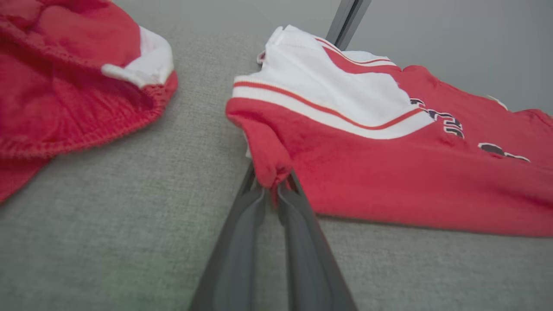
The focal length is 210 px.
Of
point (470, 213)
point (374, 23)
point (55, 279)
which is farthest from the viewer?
point (374, 23)

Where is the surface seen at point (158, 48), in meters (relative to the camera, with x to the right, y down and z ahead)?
(-0.081, -0.071, 0.144)

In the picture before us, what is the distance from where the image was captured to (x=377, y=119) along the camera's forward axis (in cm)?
15.4

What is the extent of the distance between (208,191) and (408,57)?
25.77 inches

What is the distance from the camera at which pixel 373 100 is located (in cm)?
16.3

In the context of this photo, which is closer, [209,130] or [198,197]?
[198,197]

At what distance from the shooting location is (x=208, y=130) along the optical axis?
13.0 centimetres

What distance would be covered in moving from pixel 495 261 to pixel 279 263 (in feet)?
0.432

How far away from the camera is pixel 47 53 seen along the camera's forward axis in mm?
93

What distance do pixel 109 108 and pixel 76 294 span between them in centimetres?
8.9

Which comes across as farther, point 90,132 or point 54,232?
point 90,132

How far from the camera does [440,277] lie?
4.13 inches

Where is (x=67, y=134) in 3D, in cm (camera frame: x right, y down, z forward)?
(-10.3, -0.8, 10.1)

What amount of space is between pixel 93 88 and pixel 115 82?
0.013 meters

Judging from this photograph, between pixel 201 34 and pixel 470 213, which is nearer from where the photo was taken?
pixel 470 213

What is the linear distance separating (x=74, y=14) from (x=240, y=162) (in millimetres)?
165

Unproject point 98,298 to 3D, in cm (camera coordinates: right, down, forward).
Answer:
(-6.4, 5.4, 7.3)

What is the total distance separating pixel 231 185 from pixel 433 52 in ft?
2.213

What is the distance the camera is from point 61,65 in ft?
0.327

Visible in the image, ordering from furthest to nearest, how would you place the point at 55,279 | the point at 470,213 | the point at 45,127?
the point at 470,213
the point at 45,127
the point at 55,279

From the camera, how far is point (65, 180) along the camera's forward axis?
3.69 inches

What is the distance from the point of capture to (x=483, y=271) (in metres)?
0.112

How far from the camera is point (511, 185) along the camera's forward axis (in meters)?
0.136
